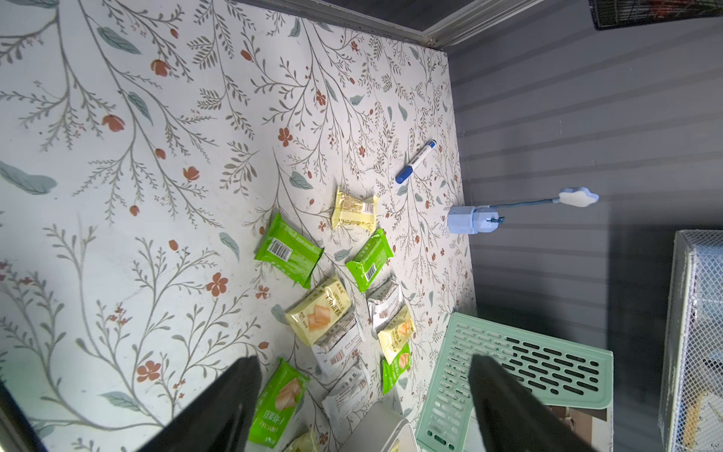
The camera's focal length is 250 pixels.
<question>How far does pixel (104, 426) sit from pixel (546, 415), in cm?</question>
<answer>Around 28.7 centimeters, point to point.</answer>
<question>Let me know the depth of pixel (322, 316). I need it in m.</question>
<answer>0.312 meters.</answer>
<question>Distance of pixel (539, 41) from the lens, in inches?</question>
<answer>Pixel (539, 41) sits about 19.7 inches away.</answer>
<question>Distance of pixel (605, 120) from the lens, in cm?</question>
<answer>I'd say 47.2 centimeters.</answer>
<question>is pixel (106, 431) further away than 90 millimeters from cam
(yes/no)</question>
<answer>yes</answer>
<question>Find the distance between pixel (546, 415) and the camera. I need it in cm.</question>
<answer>Maybe 6.5 centimeters.</answer>
